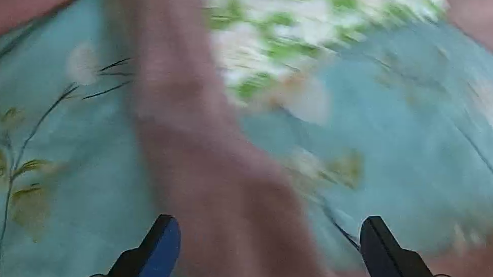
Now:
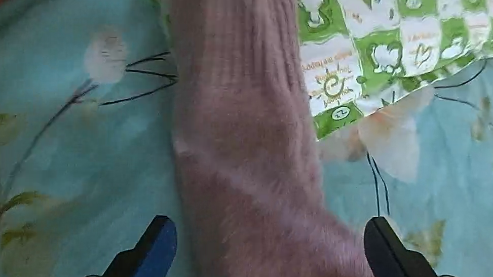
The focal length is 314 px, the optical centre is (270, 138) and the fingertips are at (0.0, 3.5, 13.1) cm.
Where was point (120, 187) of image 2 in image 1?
[100, 149]
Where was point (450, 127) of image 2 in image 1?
[356, 80]
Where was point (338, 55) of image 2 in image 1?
[245, 37]
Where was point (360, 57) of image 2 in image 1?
[264, 36]
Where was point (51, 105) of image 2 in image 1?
[48, 100]
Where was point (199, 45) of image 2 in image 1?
[143, 45]
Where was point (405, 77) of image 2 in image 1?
[307, 47]
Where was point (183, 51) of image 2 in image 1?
[134, 51]
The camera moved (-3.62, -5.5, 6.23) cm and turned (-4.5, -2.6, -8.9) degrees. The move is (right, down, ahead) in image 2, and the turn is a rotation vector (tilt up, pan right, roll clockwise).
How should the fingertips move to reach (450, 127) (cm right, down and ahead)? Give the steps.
Same point in image 1: (356, 80)
Lens distortion: too large to triangulate
Depth by eye ≈ 21.6 cm
Right of the camera ≈ 14.0 cm
Down from the camera ≈ -0.9 cm
Offset = (right, down, depth) − fingertips = (14.0, -0.9, 21.6) − (0.0, 3.5, 13.1) = (14.0, -4.4, 8.5) cm
Would the fingertips close on that exact spot? no
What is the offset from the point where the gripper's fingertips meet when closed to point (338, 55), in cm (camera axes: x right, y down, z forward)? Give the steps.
Same point in image 1: (245, 37)
Lens distortion: small
Corrected for the turn = (245, 37) rotated by (4.5, 2.6, 8.9) degrees = (277, 8)
Shift in x = 277 − 338 = -61 px
Pixels from centre = 277 − 270 = 7 px
Depth = (focal length × move right − pixels from centre × move ahead) ÷ shift = (314 × (-3.62) − 7 × 6.23) ÷ (-61) = (-1136.68 − 43.61) ÷ (-61) = -1180.29 ÷ (-61) = 19.3 cm
Right of the camera ≈ 4.3 cm
Down from the camera ≈ -5.3 cm
Offset = (right, down, depth) − fingertips = (4.3, -5.3, 19.3) − (0.0, 3.5, 13.1) = (4.3, -8.8, 6.2) cm
Would the fingertips close on that exact spot? no
